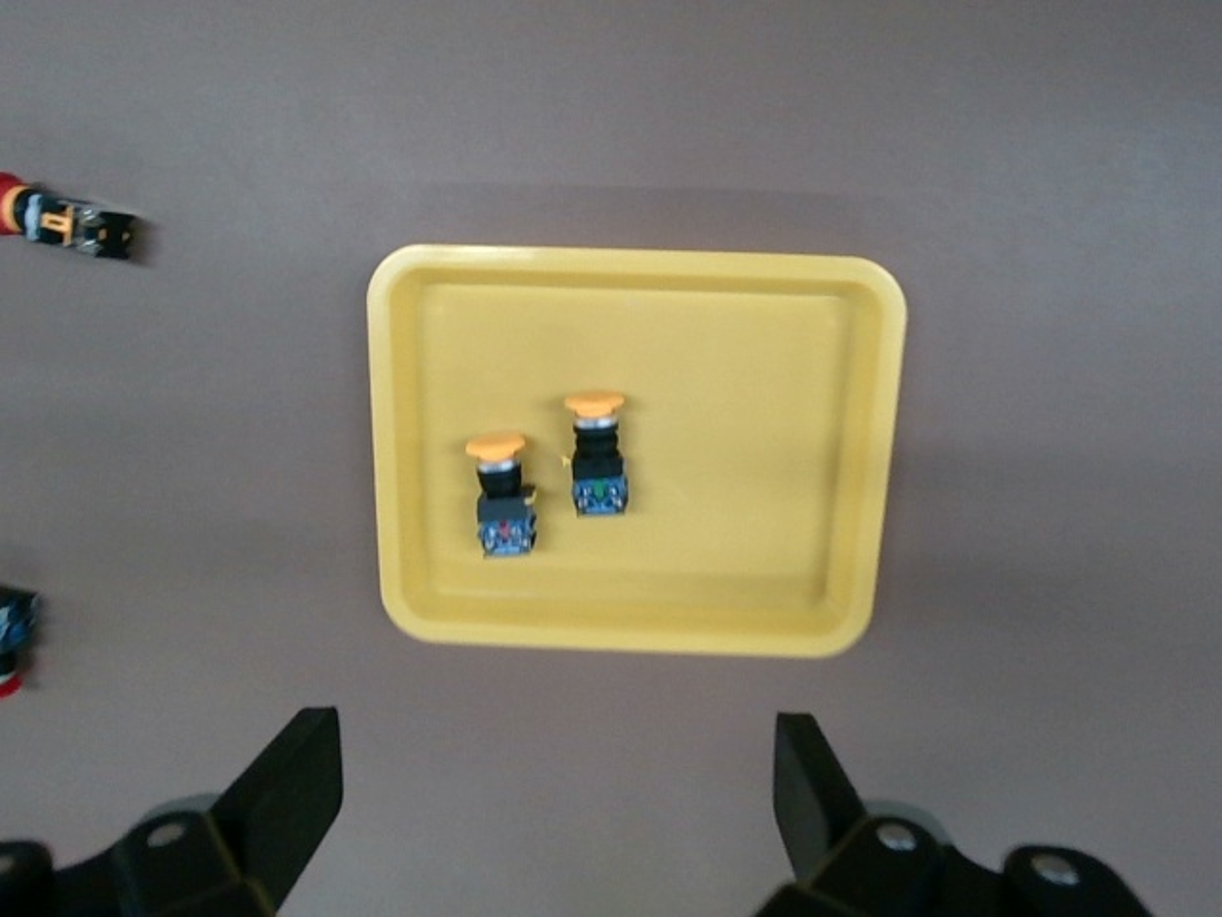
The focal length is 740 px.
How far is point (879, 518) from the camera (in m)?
0.491
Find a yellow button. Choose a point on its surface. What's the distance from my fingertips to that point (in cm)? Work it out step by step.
Where the fingertips would meet: at (567, 730), depth ≈ 16.4 cm
Yellow button: at (493, 447), depth ≈ 48.7 cm
Ahead = object depth - fingertip depth = 48.7 - 16.4 = 32.3 cm
Right of the fingertips ≈ -7.0 cm
Down from the fingertips ≈ -6.9 cm
Total distance = √(ahead² + right² + down²) = √(32.3² + (-7.0)² + (-6.9)²) = 33.8 cm
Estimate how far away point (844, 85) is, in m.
0.451
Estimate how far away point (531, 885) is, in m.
0.596
